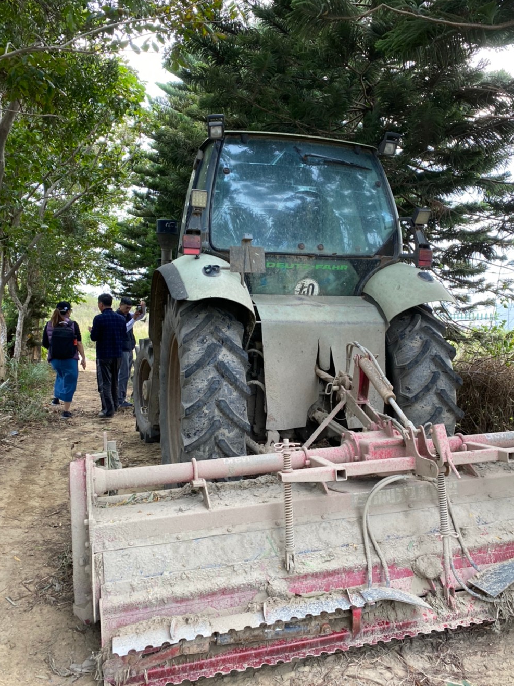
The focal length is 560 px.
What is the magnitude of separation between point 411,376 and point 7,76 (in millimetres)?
5029

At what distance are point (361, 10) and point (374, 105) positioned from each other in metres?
1.28

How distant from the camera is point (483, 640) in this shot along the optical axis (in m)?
2.37

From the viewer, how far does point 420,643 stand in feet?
7.73

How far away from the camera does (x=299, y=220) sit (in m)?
3.81

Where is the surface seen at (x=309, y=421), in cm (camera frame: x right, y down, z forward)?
(32, 48, 343)

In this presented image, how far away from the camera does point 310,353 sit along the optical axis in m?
3.29

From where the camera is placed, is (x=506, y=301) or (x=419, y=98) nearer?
(x=419, y=98)

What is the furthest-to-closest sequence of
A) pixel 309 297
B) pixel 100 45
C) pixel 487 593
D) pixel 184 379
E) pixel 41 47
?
pixel 100 45
pixel 41 47
pixel 309 297
pixel 184 379
pixel 487 593

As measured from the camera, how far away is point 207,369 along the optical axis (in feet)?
9.82

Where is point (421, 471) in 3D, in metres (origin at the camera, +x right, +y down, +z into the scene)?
(0.71, 0.55, 2.41)

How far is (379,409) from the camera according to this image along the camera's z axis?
131 inches

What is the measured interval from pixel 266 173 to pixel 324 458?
7.19 ft

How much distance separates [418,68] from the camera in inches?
168

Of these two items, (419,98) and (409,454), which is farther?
(419,98)

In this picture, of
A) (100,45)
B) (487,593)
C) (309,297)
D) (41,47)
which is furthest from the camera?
(100,45)

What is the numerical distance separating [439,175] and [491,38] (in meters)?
2.56

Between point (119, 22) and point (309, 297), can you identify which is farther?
point (119, 22)

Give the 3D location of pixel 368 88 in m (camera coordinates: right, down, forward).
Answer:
(1.16, -2.64, 5.89)

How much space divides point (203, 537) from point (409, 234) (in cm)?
428

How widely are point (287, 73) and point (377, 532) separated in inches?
196

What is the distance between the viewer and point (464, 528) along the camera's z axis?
2.53 meters

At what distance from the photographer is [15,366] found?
10732 mm
